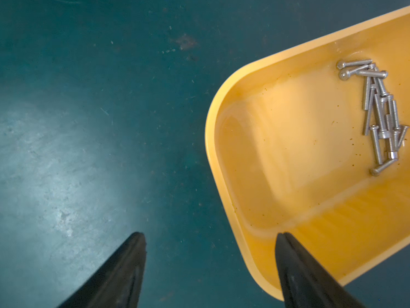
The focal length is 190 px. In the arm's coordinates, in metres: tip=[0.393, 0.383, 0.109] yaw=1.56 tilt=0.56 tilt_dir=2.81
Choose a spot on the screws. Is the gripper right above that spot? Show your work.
Screws: at (379, 112)
Spot straight below the gripper: (185, 201)
Offset right in the image: about 0.229 m
Offset up in the image: about 0.091 m
Image right, in the arm's axes = (cos(yaw), sin(yaw)) = (cos(1.56), sin(1.56)) = (0.011, 1.000)
Image up, in the arm's axes = (-sin(yaw), cos(yaw)) = (-1.000, 0.011)
Move = offset right * image right + offset up * image up = 0.229 * (0.011, 1.000) + 0.091 * (-1.000, 0.011) = (-0.088, 0.230) m
Target = tip + move = (0.393, 0.383) + (-0.088, 0.230) = (0.305, 0.613) m
Distance to move = sqrt((-0.088)^2 + 0.230^2) = 0.246 m
Lined up (within 0.02 m)? 0.246 >= 0.02, so no
